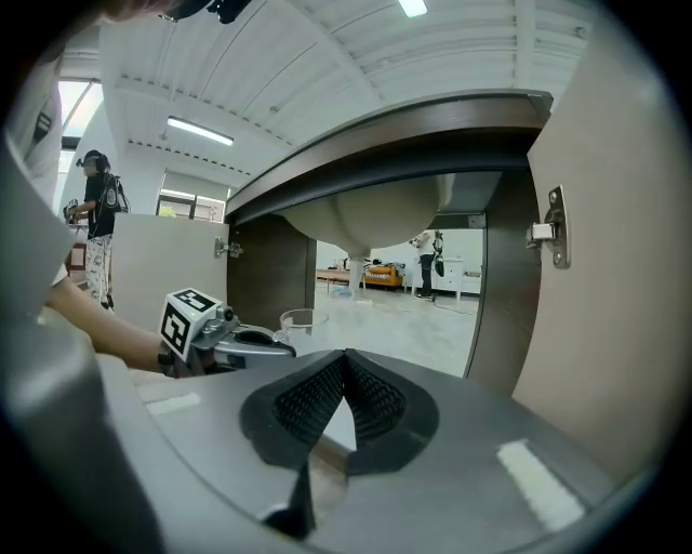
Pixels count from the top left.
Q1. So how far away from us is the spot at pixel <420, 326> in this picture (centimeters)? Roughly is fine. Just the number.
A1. 147

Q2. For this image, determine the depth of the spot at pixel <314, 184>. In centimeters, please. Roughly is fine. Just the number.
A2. 25

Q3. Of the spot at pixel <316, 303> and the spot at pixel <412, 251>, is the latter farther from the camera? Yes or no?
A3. yes

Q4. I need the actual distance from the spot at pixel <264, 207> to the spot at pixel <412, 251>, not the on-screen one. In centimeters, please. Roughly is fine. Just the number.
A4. 398

